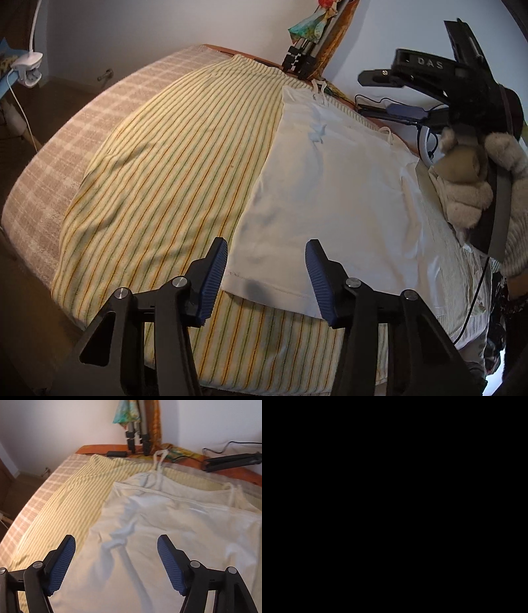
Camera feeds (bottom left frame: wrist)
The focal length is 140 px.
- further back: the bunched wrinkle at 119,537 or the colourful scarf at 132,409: The colourful scarf.
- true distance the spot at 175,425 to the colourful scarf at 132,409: 137 mm.
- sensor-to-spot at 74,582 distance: 202 mm.
